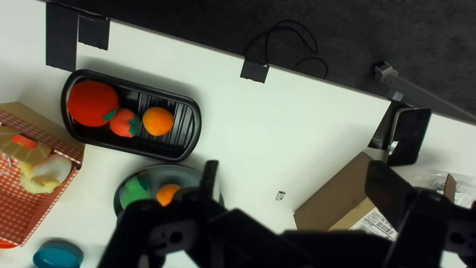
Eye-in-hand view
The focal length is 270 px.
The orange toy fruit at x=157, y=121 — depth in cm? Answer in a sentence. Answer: The distance from the camera to the orange toy fruit at x=157, y=121 is 52.3 centimetres.
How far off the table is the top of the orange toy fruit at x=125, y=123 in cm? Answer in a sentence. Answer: Measured up from the table, the highest point of the orange toy fruit at x=125, y=123 is at 4.6 centimetres.
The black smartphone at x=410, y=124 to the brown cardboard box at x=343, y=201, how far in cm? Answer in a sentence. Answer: The black smartphone at x=410, y=124 and the brown cardboard box at x=343, y=201 sit about 22.2 centimetres from each other.
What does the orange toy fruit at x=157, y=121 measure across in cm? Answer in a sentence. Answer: A gripper closing on the orange toy fruit at x=157, y=121 needs an opening of about 5.5 centimetres.
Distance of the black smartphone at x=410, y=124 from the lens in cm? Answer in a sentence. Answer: Seen from the camera, the black smartphone at x=410, y=124 lies at a depth of 59.5 centimetres.
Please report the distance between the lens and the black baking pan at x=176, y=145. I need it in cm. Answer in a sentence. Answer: The camera sees the black baking pan at x=176, y=145 at a depth of 59.0 centimetres.
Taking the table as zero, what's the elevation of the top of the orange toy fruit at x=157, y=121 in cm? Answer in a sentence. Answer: The top of the orange toy fruit at x=157, y=121 is 4.2 centimetres above the table.
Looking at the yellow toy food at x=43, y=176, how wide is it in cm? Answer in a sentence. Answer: The width across the yellow toy food at x=43, y=176 works out to 5.5 centimetres.
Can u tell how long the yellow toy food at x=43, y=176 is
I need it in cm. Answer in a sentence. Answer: The object referred to as the yellow toy food at x=43, y=176 is roughly 9.5 centimetres long.
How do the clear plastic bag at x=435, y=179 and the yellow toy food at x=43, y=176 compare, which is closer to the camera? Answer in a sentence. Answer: Looking at the clear plastic bag at x=435, y=179 and the yellow toy food at x=43, y=176, what sits nearer the lens is the yellow toy food.
